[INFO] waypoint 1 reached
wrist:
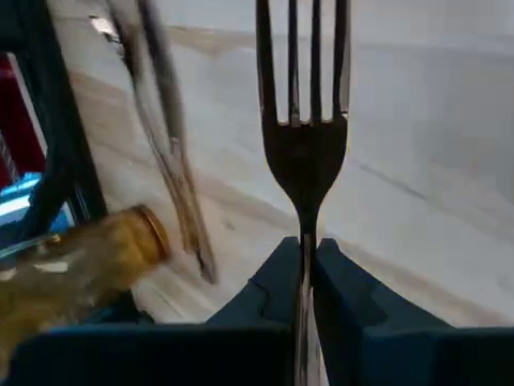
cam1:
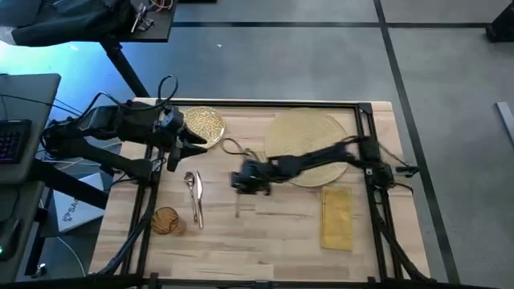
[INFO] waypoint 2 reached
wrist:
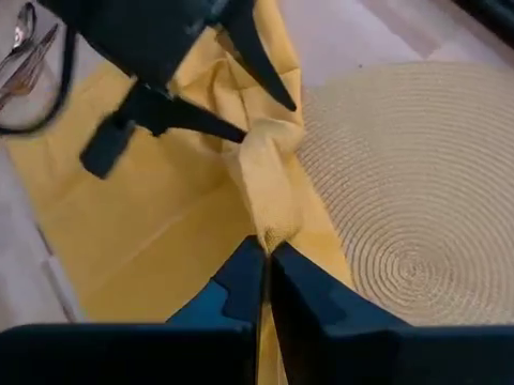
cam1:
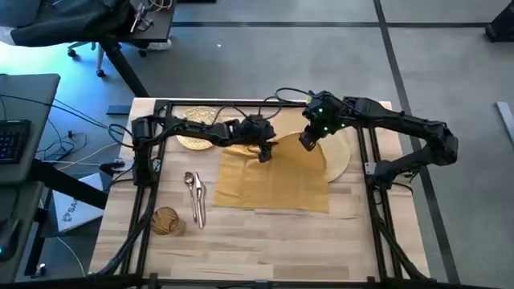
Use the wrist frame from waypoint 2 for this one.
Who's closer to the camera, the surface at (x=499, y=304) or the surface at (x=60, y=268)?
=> the surface at (x=499, y=304)
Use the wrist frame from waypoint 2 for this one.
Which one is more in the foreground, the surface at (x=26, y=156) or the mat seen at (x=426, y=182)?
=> the mat seen at (x=426, y=182)
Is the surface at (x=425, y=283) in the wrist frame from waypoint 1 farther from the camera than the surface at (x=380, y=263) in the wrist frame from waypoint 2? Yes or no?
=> no
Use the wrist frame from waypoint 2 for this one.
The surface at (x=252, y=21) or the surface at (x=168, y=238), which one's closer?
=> the surface at (x=252, y=21)
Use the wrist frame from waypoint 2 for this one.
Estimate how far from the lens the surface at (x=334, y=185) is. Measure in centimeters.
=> 32.0 centimetres
